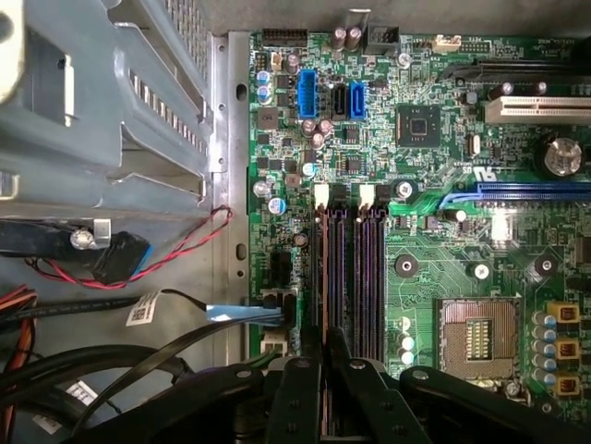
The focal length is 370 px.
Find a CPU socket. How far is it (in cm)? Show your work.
Pixel: (476, 337)
Edges: (439, 339), (517, 339)
Apparent size = 517 − 439 = 78 px
True size ≈ 4.2 cm
Depth = focal length × true size / apparent size = 370 × 4.2 / 78 = 19.9 cm
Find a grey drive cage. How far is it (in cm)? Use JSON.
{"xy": [91, 110], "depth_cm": 6.6}
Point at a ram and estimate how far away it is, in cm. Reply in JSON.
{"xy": [322, 277], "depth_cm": 17.8}
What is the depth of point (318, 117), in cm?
18.4
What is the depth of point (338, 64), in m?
0.185
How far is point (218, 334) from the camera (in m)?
0.193
